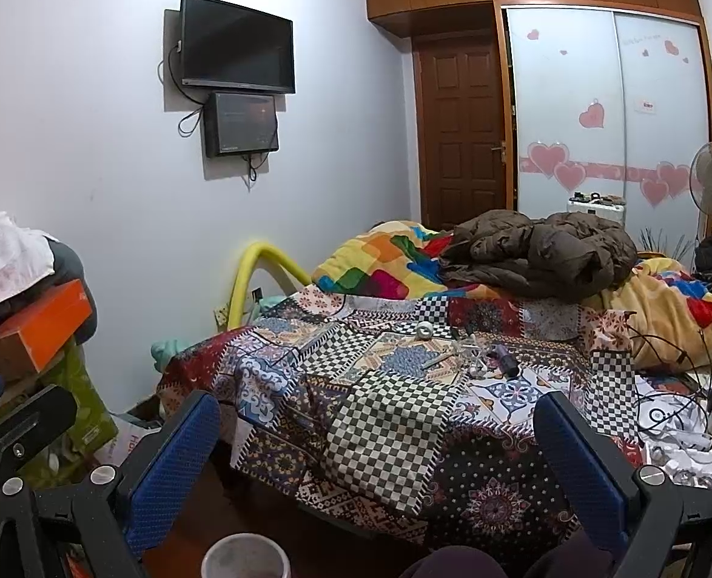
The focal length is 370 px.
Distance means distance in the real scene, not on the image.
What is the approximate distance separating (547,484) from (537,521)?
6.1 centimetres

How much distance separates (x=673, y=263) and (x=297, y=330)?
1.40 metres

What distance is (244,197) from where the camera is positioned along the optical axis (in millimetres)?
1683

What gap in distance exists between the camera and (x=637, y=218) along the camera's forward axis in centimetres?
194.7

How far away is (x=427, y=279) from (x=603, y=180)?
1762 mm

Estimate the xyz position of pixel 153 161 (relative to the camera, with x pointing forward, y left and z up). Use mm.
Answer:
(1231, 786, 489)

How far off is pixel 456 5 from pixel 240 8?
1624mm

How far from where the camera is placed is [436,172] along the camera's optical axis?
3.20 metres

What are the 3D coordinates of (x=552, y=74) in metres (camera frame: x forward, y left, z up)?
(1.924, -1.283, 1.432)

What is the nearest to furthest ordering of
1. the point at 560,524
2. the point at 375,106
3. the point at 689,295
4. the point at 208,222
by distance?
the point at 560,524, the point at 689,295, the point at 208,222, the point at 375,106

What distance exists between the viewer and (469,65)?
268.2cm

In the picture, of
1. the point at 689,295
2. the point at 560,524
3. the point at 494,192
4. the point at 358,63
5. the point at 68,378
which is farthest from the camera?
the point at 494,192

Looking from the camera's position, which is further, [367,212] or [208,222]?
[367,212]

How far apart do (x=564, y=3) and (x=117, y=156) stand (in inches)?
106.91

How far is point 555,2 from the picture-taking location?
168.1cm

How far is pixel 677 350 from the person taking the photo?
0.67 meters

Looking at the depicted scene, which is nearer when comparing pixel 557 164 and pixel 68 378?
pixel 68 378

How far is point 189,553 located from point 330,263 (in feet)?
3.43

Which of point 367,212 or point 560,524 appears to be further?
point 367,212

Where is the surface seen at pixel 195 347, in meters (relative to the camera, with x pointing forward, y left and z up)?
(0.844, 0.391, -0.141)

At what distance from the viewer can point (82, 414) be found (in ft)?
2.19

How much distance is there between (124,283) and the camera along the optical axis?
1.20 m

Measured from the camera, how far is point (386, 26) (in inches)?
100.30
